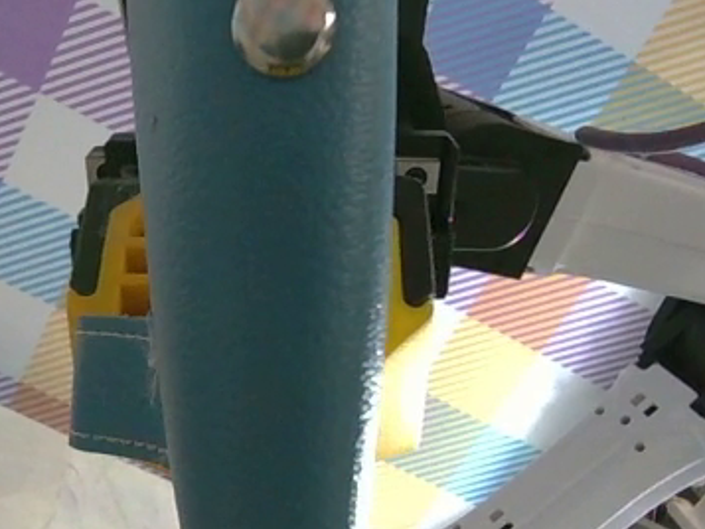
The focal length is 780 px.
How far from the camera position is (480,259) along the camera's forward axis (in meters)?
0.299

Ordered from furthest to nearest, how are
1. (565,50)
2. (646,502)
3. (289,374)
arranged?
1. (565,50)
2. (646,502)
3. (289,374)

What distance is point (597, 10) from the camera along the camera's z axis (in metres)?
0.696

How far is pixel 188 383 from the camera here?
0.181ft

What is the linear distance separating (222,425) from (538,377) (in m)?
0.771

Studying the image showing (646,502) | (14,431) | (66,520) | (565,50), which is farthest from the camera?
(565,50)

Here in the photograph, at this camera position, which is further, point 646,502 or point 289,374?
point 646,502

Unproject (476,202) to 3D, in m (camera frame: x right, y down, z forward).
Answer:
(0.043, -0.021, 0.284)

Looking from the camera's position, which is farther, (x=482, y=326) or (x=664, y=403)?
(x=482, y=326)

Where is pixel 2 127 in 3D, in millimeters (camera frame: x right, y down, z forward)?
(-306, -121, 660)

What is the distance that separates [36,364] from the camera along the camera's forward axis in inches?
28.44

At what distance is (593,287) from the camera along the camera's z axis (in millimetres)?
770

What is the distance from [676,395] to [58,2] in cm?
54.8

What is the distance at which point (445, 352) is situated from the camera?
77.1cm

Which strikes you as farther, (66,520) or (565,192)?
(66,520)

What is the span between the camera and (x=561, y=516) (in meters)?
0.445

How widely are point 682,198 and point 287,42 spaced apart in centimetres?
33.4

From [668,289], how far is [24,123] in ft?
1.752

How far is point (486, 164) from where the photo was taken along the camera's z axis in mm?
287

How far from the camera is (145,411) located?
5.32 inches

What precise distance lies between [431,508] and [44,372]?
42.7 centimetres

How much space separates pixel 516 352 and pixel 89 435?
2.211 ft

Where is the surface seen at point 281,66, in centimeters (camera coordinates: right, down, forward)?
(-0.5, -1.3, 5.1)
